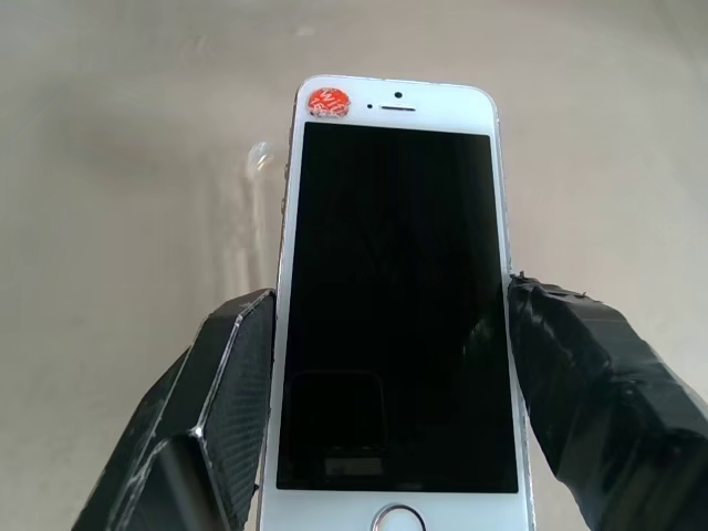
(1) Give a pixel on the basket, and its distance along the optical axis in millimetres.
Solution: Basket not found.
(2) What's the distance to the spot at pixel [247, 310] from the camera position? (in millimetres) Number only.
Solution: 81
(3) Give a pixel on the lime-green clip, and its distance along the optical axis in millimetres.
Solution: No lime-green clip visible.
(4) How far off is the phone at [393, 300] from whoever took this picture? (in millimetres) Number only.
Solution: 99
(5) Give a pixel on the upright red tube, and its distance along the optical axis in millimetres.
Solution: Not found.
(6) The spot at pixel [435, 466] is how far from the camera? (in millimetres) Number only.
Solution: 88
